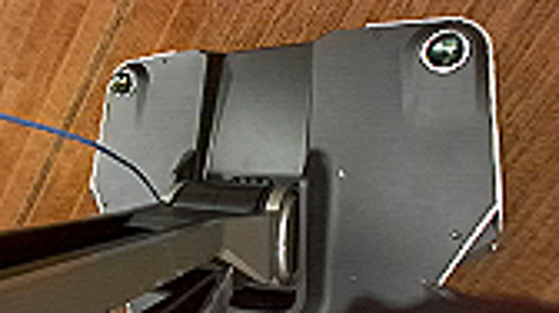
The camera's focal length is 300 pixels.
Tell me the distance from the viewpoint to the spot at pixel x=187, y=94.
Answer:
0.526 metres
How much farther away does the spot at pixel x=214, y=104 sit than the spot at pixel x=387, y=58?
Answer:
0.119 metres
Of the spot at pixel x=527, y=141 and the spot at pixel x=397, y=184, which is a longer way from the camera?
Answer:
the spot at pixel x=527, y=141
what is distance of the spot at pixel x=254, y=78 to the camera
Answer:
0.515 metres
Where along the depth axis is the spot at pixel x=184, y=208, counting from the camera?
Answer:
0.317 metres
